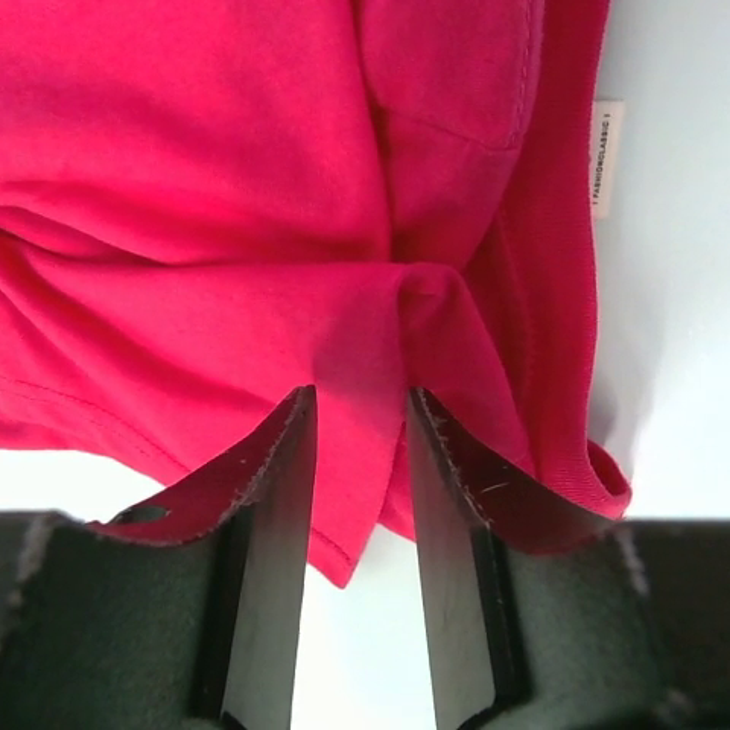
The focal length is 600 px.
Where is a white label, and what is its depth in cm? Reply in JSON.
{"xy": [607, 152], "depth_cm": 13.4}
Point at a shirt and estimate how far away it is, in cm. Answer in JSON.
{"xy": [172, 183], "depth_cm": 15.8}
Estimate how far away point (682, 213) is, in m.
0.134
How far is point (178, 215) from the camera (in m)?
0.166
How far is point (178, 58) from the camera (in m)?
0.144
